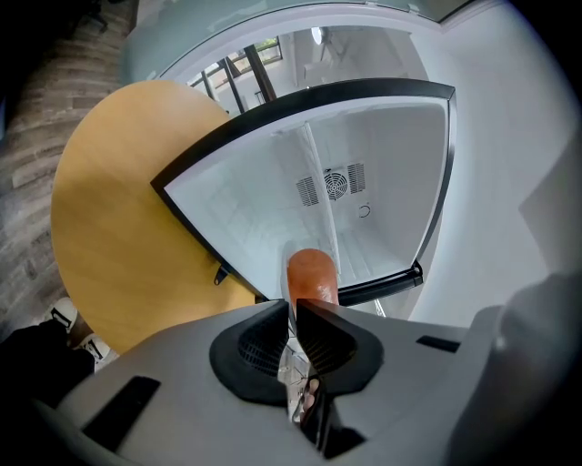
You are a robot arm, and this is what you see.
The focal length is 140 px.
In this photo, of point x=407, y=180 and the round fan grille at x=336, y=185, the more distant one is the round fan grille at x=336, y=185.
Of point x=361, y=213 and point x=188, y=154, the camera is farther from point x=361, y=213.
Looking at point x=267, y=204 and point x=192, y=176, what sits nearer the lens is point x=192, y=176.
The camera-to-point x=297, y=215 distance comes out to 445 mm.
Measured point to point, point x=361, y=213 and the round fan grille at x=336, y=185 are 147 mm apart.
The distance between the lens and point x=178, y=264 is 194 mm.
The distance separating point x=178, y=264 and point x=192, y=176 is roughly 151 mm.
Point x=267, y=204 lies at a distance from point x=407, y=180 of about 367 mm.
